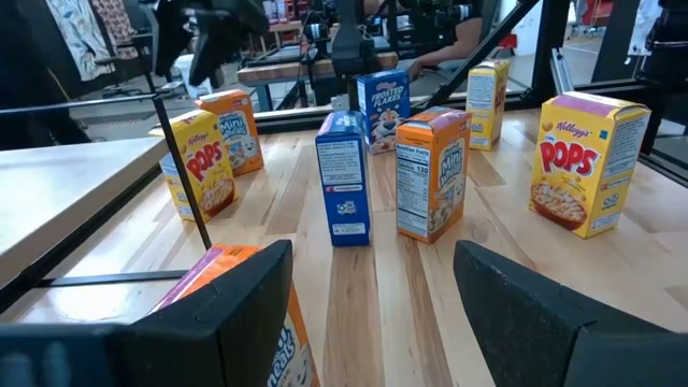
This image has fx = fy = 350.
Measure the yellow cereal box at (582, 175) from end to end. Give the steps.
Real size ≈ 12.9 cm
Opposite edges: (572, 230), (599, 96)
Apparent size = √((599 − 572)² + (230 − 96)²) = 137 px
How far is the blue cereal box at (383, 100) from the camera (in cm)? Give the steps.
Real size ≈ 12.7 cm
Opposite edges: (381, 72), (389, 150)
Apparent size = √((389 − 381)² + (150 − 72)²) = 78 px
Depth = focal length × real size ÷ apparent size = 350 × 12.7 ÷ 78 = 57.0 cm
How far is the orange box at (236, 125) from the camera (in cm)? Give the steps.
Real size ≈ 13.2 cm
Opposite edges: (219, 92), (258, 167)
Apparent size = √((258 − 219)² + (167 − 92)²) = 85 px
Depth = focal length × real size ÷ apparent size = 350 × 13.2 ÷ 85 = 54.4 cm
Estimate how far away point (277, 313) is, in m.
0.09
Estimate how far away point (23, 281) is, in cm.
36.4
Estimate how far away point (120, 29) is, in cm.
424.0
